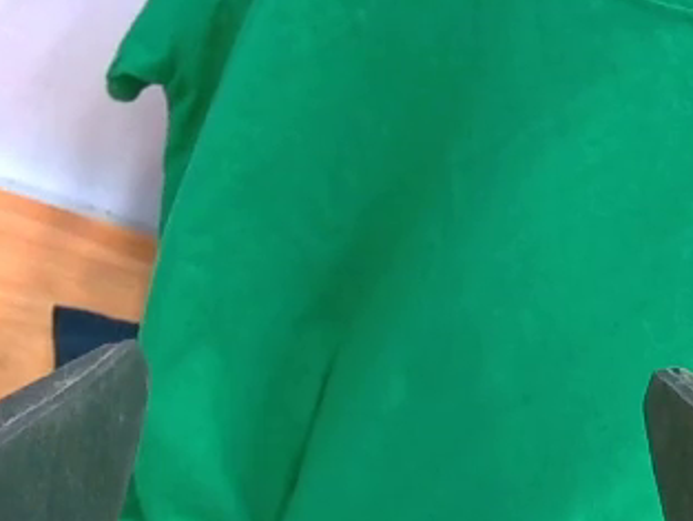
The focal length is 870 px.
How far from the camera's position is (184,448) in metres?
0.389

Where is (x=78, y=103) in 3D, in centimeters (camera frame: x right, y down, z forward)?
(-19.3, -11.3, 63.6)

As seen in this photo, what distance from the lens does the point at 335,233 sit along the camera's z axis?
384 millimetres

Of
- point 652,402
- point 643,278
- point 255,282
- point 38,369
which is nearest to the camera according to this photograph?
point 652,402

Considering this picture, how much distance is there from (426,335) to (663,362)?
0.103 m

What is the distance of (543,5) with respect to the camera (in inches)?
11.86

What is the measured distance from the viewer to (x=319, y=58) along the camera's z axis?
354 mm

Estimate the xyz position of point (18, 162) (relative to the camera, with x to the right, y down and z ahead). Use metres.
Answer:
(-0.244, -0.073, 0.659)

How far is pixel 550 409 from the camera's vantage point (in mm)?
272

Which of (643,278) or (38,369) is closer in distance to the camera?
(643,278)

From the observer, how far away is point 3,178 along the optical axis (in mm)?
660

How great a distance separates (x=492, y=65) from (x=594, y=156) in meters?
0.060

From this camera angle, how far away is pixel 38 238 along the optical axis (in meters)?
0.617

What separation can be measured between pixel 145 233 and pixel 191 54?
0.853ft

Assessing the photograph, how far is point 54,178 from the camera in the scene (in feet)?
2.193

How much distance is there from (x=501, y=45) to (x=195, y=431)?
21.2 cm

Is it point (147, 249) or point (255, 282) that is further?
point (147, 249)

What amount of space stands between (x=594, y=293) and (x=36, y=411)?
0.200 metres

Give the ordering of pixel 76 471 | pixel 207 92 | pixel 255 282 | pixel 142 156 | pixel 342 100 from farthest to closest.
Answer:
1. pixel 142 156
2. pixel 207 92
3. pixel 255 282
4. pixel 342 100
5. pixel 76 471

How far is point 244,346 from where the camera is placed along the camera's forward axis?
1.309 ft

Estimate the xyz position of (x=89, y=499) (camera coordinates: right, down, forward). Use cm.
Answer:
(-3.7, 3.4, 12.6)

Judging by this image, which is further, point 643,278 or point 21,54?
point 21,54

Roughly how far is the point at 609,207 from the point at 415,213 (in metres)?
0.098
